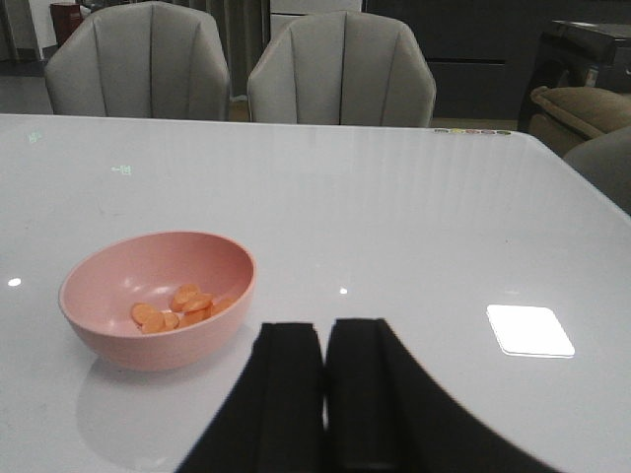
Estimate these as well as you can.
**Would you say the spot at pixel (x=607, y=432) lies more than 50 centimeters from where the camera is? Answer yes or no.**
no

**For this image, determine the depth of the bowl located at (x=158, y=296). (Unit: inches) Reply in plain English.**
In this image, the depth of the bowl located at (x=158, y=296) is roughly 16.2 inches.

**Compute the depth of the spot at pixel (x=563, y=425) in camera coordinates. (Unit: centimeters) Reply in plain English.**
From where the picture was taken, the spot at pixel (x=563, y=425) is about 31.5 centimeters away.

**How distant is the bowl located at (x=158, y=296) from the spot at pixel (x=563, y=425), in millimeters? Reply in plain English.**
A string stretched from the spot at pixel (x=563, y=425) to the bowl located at (x=158, y=296) would measure 314 millimeters.

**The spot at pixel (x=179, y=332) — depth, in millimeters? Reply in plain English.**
The spot at pixel (x=179, y=332) has a depth from the camera of 301 millimeters.

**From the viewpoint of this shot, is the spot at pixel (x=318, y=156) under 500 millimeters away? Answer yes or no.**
no

